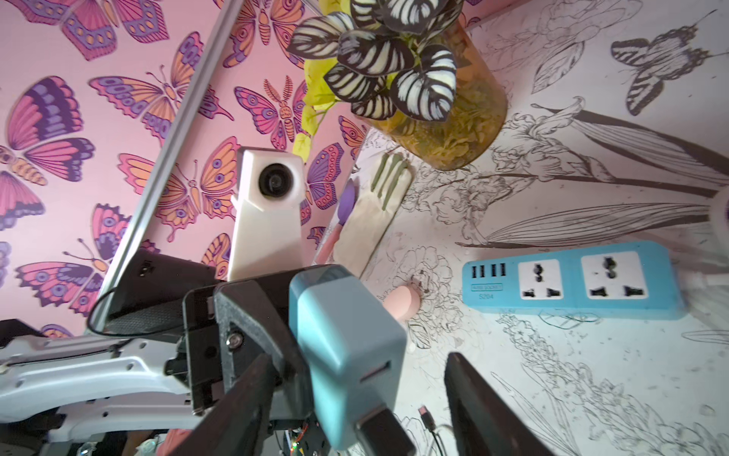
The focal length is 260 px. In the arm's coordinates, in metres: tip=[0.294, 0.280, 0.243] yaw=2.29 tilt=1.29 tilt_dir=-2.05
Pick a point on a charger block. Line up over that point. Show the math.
Charger block: at (347, 347)
Going straight down, the gripper lands at: (359, 369)
Error right in the image ≈ 0.014 m (measured in the arm's xy plane; from this camera angle, the point appears left of the landing spot)
Error up in the image ≈ 0.002 m
Image right, in the arm's axes = (cos(yaw), sin(yaw)) = (cos(2.29), sin(2.29)) = (-0.659, 0.752)
Image up, in the arm's axes = (-sin(yaw), cos(yaw)) = (-0.752, -0.659)
Move = error right * image right + error up * image up = 0.014 * (-0.659, 0.752) + 0.002 * (-0.752, -0.659) = (-0.011, 0.009) m
Target = tip + move = (0.294, 0.280) + (-0.011, 0.009) = (0.283, 0.289) m
Length of the move = sqrt((-0.011)^2 + 0.009^2) = 0.014 m
Lined up before the move (within 0.02 m)? 0.014 < 0.02, so yes
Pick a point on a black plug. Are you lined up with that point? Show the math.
Black plug: at (379, 428)
Going straight down, the gripper lands at: (359, 369)
Error right in the image ≈ 0.003 m
Error up in the image ≈ -0.016 m
Image right, in the arm's axes = (cos(yaw), sin(yaw)) = (cos(2.29), sin(2.29)) = (-0.659, 0.752)
Image up, in the arm's axes = (-sin(yaw), cos(yaw)) = (-0.752, -0.659)
Move = error right * image right + error up * image up = 0.003 * (-0.659, 0.752) + (-0.016) * (-0.752, -0.659) = (0.010, 0.013) m
Target = tip + move = (0.294, 0.280) + (0.010, 0.013) = (0.304, 0.293) m
Length of the move = sqrt(0.010^2 + 0.013^2) = 0.016 m
Lined up (within 0.02 m)? 0.016 < 0.02, so yes
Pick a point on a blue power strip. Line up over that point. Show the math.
Blue power strip: at (571, 281)
Going straight down, the gripper lands at: (359, 369)
Error right in the image ≈ 0.038 m
Error up in the image ≈ 0.078 m
Image right, in the arm's axes = (cos(yaw), sin(yaw)) = (cos(2.29), sin(2.29)) = (-0.659, 0.752)
Image up, in the arm's axes = (-sin(yaw), cos(yaw)) = (-0.752, -0.659)
Move = error right * image right + error up * image up = 0.038 * (-0.659, 0.752) + 0.078 * (-0.752, -0.659) = (-0.084, -0.023) m
Target = tip + move = (0.294, 0.280) + (-0.084, -0.023) = (0.210, 0.257) m
Length of the move = sqrt((-0.084)^2 + (-0.023)^2) = 0.087 m
Lined up before the move (within 0.02 m)? 0.087 >= 0.02, so no
